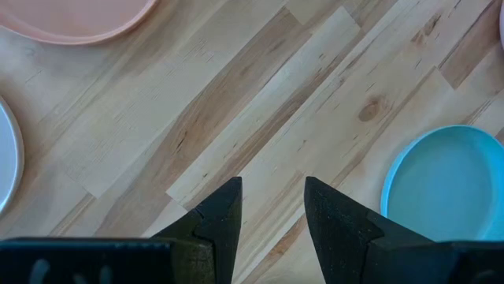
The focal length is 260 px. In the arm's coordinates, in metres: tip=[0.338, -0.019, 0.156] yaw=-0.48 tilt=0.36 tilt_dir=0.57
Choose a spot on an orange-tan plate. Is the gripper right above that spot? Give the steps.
Orange-tan plate: at (60, 22)
Where the gripper would land: (234, 156)
Offset right in the picture ≈ -0.164 m
Offset up in the picture ≈ 0.128 m
Picture right, in the arm's axes = (cos(yaw), sin(yaw)) = (cos(-0.48), sin(-0.48)) = (0.887, -0.462)
Picture up, in the arm's axes = (-sin(yaw), cos(yaw)) = (0.462, 0.887)
Move = offset right × picture right + offset up × picture up = -0.164 × (0.887, -0.462) + 0.128 × (0.462, 0.887) = (-0.086, 0.189) m
New position = tip + move = (0.338, -0.019) + (-0.086, 0.189) = (0.252, 0.170) m
Distance to move = √((-0.086)² + 0.189²) = 0.208 m
Lined up (within 0.02 m)? 0.208 ≥ 0.02, so no
